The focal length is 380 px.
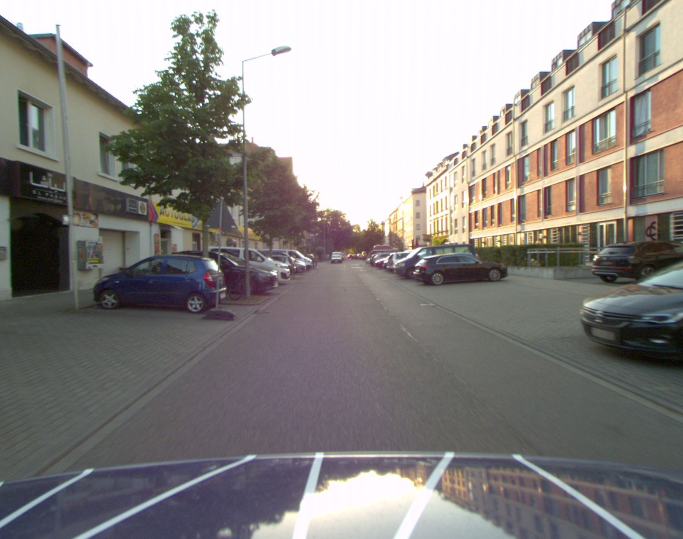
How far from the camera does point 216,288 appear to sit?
9280 millimetres

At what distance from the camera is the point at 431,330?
28.3 feet

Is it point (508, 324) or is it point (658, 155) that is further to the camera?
point (658, 155)

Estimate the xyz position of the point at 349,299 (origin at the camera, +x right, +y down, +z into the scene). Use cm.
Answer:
(21, 109, 1389)

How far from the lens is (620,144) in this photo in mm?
24184

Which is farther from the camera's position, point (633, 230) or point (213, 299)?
point (633, 230)

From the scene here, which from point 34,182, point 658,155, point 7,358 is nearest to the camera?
point 7,358

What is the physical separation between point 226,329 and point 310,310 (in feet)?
11.3

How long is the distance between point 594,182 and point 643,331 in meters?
25.9

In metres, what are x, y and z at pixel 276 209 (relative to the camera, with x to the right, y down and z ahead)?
(-4.47, -4.04, 25.65)

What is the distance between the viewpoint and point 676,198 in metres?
20.4

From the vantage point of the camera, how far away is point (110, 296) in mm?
9892

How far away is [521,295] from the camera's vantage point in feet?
45.9

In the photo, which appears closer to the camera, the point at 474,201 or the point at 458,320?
the point at 458,320

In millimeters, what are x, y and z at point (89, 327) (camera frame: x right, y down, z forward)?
(-5560, 1268, 8143)

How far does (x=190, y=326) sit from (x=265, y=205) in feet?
51.6

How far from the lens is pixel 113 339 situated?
7.27 metres

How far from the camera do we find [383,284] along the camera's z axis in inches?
807

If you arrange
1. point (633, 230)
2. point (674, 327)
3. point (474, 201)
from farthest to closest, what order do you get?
point (474, 201)
point (633, 230)
point (674, 327)

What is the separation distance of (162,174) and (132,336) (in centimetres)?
547

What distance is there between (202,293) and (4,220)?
20.0 feet

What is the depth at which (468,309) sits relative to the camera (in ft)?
38.5

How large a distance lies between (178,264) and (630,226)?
25349 millimetres
